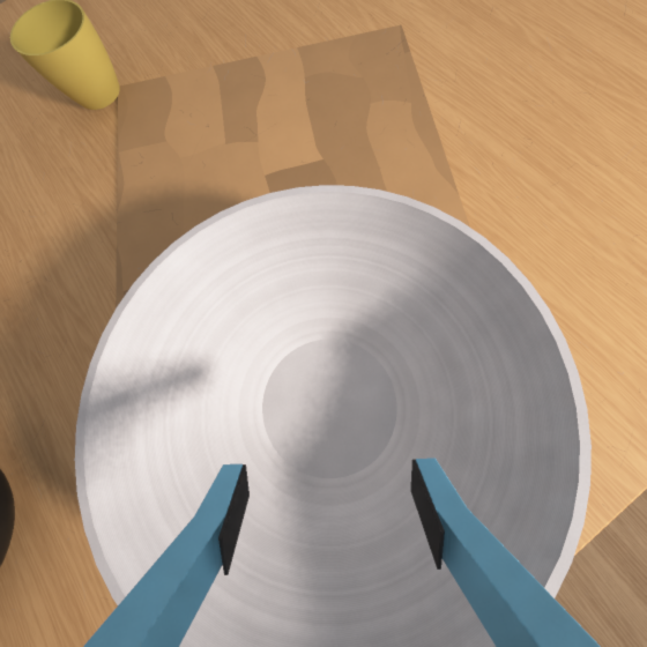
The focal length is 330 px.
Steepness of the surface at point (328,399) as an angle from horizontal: 0°
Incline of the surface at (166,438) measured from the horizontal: 50°
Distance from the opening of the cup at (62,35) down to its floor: 2.1 in
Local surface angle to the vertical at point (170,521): 39°
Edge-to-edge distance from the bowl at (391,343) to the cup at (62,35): 9.1 in
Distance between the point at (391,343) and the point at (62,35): 15.8 in
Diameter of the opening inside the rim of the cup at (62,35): 2.4 in
